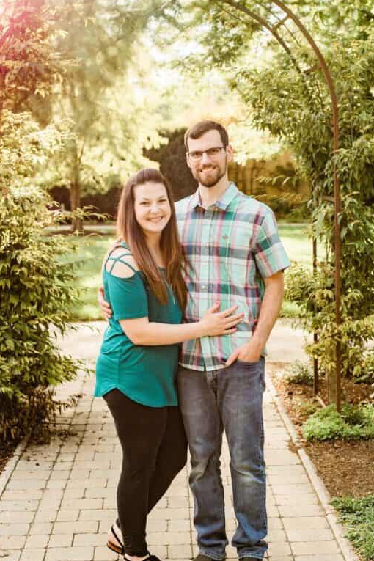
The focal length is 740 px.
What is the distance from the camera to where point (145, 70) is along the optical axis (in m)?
15.8

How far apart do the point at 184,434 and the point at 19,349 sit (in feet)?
6.83

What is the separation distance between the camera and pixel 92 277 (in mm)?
12876

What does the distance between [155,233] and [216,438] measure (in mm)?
996

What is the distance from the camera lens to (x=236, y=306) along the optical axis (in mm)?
3303

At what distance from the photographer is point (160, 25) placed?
44.5 ft

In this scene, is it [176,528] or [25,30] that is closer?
[176,528]

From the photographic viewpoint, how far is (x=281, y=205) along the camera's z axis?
20.6m

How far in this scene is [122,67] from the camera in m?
15.0

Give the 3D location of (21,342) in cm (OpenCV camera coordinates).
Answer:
(-117, 44, 523)

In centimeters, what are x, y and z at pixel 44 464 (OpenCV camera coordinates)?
(-97, 125, 502)

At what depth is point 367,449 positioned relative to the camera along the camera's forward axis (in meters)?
5.17

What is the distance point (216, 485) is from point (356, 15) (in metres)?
9.69

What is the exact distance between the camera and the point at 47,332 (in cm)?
545

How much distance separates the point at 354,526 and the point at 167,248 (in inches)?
73.4

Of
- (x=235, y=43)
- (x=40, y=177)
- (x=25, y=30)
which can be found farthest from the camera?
(x=40, y=177)

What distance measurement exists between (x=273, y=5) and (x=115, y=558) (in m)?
9.19

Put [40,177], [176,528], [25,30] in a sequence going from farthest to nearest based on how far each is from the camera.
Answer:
[40,177], [25,30], [176,528]

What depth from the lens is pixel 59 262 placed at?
541 cm

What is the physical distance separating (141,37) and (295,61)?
9489mm

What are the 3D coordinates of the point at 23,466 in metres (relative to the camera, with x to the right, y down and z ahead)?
(-1.10, 1.25, 4.99)

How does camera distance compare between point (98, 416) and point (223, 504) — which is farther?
point (98, 416)

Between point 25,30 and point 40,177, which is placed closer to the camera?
point 25,30
